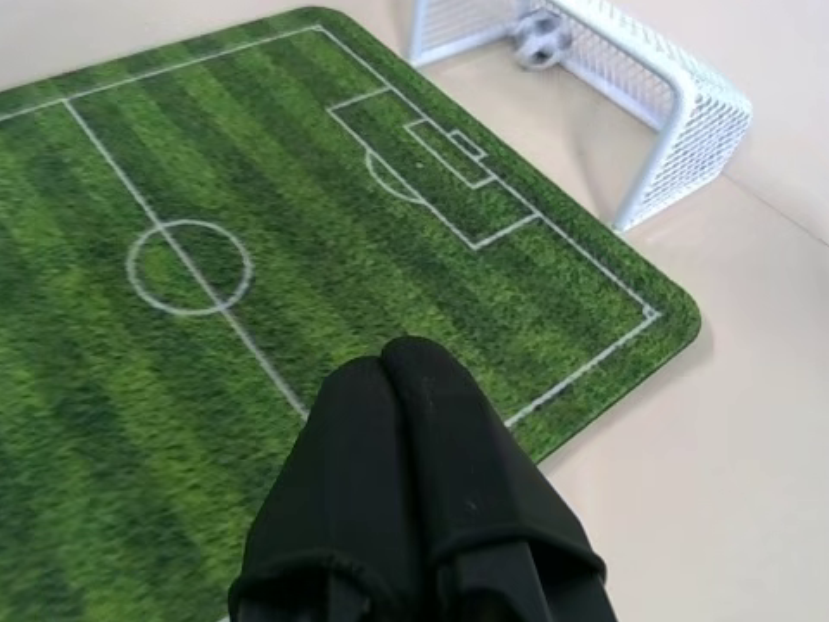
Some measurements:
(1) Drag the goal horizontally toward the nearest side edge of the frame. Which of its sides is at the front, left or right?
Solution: right
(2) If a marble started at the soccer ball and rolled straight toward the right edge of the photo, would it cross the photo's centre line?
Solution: no
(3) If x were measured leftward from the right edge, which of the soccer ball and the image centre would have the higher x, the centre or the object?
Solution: the centre
